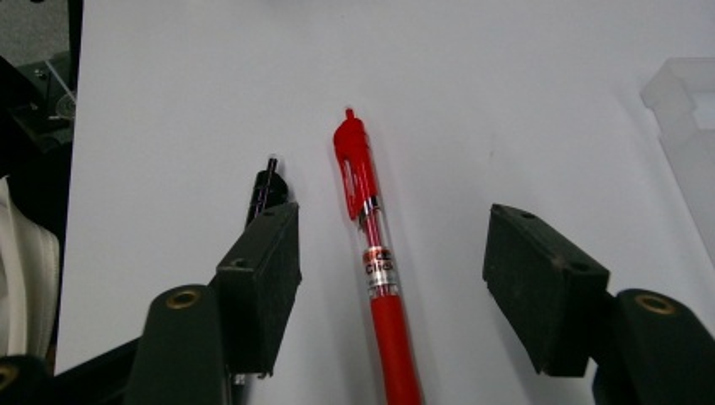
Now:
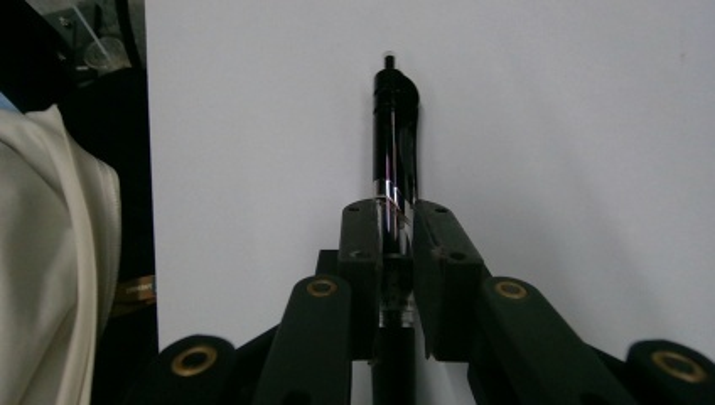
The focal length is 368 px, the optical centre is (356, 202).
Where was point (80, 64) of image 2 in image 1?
[52, 114]
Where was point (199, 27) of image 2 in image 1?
[120, 129]
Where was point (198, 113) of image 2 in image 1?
[111, 204]
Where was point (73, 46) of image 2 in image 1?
[46, 96]
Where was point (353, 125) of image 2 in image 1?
[234, 213]
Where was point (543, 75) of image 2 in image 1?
[387, 169]
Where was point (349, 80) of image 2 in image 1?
[236, 174]
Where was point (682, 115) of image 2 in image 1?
[485, 201]
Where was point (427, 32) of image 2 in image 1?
[302, 133]
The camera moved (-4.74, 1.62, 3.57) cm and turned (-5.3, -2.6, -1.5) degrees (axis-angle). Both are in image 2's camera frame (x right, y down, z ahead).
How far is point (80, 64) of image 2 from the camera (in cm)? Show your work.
Match in image 1: (52, 114)
Lens distortion: small
Corrected for the turn = (52, 114) rotated by (5.3, 2.6, 1.5) degrees = (74, 73)
Shift in y = 73 - 64 = 9 px, too small to triangulate
Depth by eye ~ 109.7 cm
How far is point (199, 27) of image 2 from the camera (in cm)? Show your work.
Match in image 1: (120, 129)
Lens distortion: small
Corrected for the turn = (120, 129) rotated by (5.3, 2.6, 1.5) degrees = (140, 89)
Shift in y = 89 - 27 = 62 px
Pixels from centre = 89 - 202 = -113 px
Depth = (focal length * move down - pixels from centre * move ahead) / shift = (368 * 1.62 - (-113) * 3.57) / 62 = (596.16 - (-403.41)) / 62 = 999.57 / 62 = 16.1 cm
